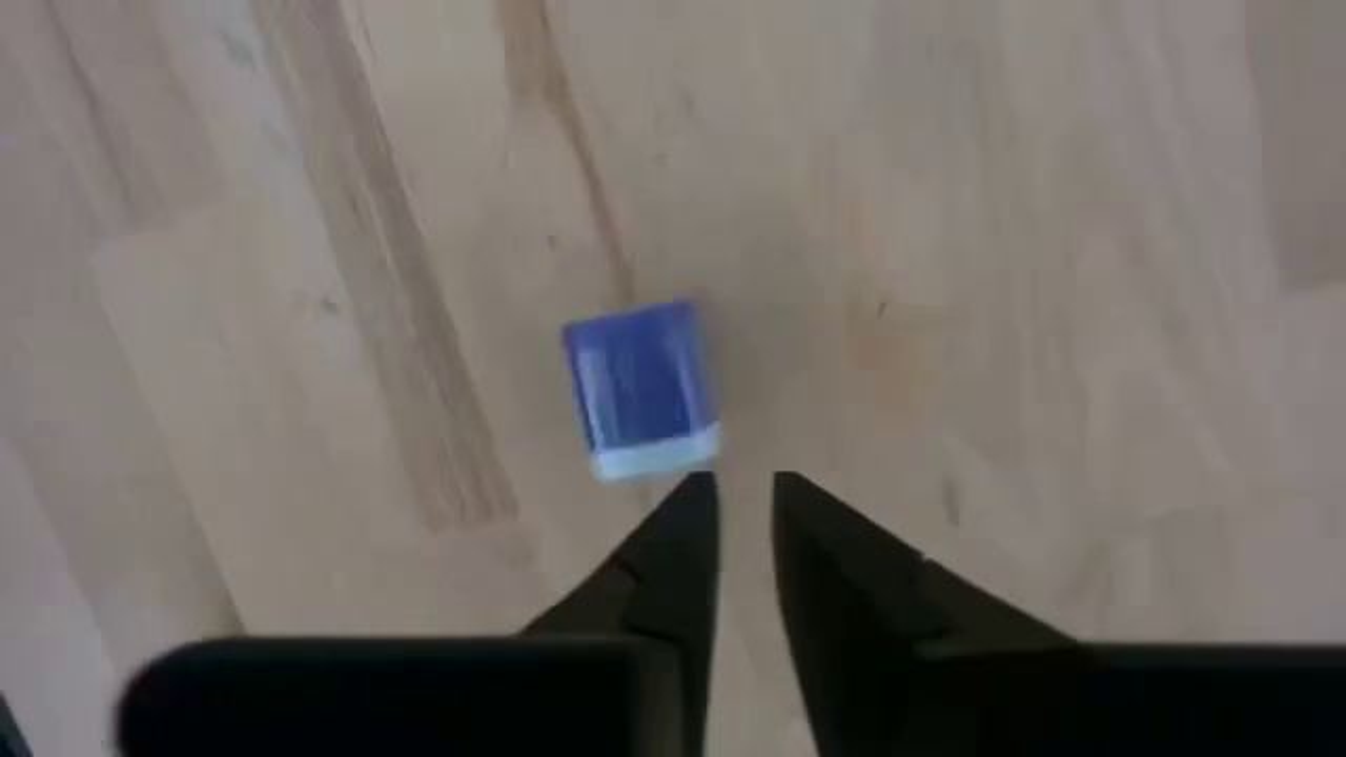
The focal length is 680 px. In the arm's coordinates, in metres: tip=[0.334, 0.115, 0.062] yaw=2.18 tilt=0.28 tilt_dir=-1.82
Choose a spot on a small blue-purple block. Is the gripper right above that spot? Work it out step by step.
Small blue-purple block: pixel (642, 392)
Going straight down, the gripper lands at: (763, 423)
Gap right in the image ≈ -0.022 m
Gap up in the image ≈ 0.012 m
Image right, in the arm's axes = (cos(yaw), sin(yaw)) = (cos(2.18), sin(2.18)) = (-0.572, 0.820)
Image up, in the arm's axes = (-sin(yaw), cos(yaw)) = (-0.820, -0.572)
Move = gap right · image right + gap up · image up = -0.022 · (-0.572, 0.820) + 0.012 · (-0.820, -0.572) = (0.003, -0.025) m
Goal = tip + move = (0.334, 0.115) + (0.003, -0.025) = (0.337, 0.090) m
Length of the move = √(0.003² + (-0.025)²) = 0.025 m
Lined up (within 0.02 m)? 0.025 ≥ 0.02, so no
